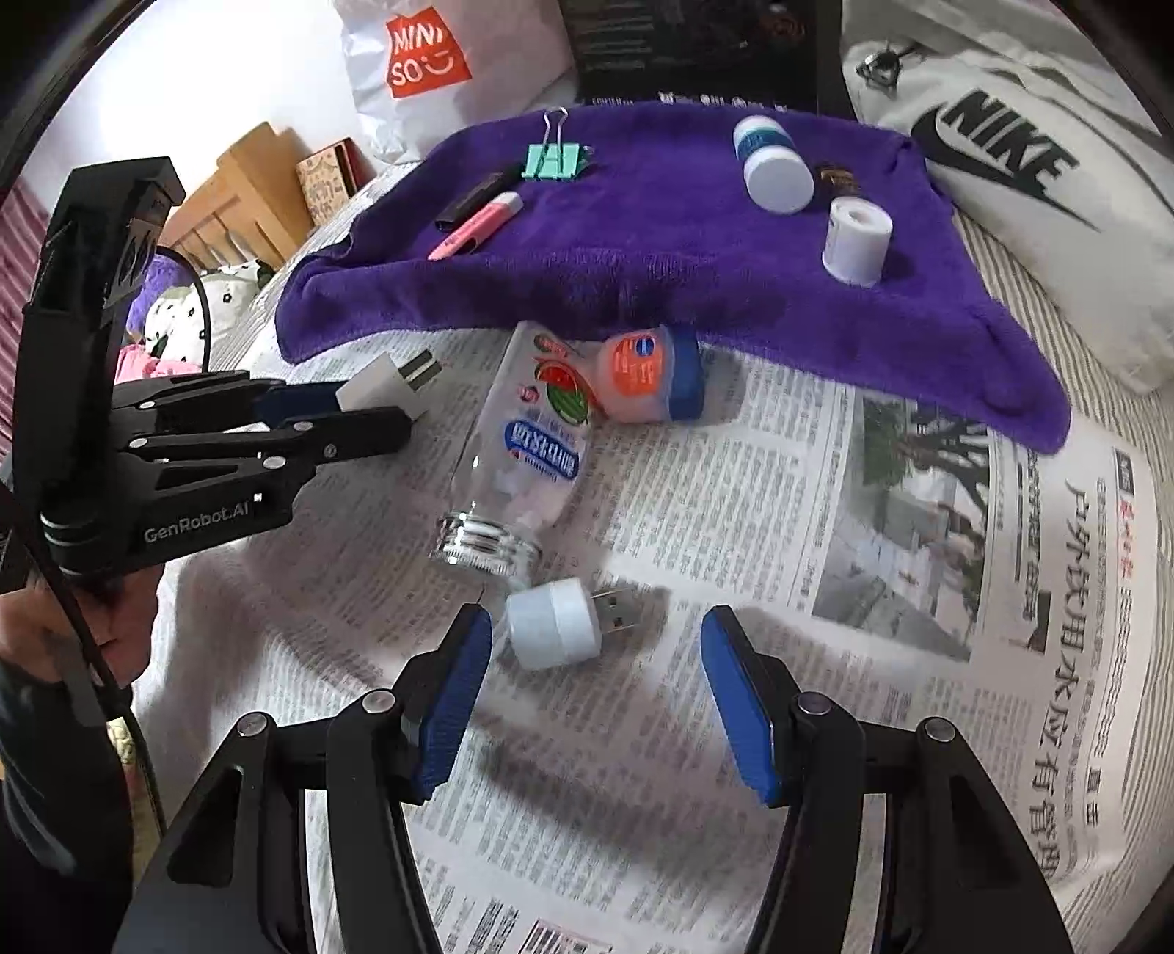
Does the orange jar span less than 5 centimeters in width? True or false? true
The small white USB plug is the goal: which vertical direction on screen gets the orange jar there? down
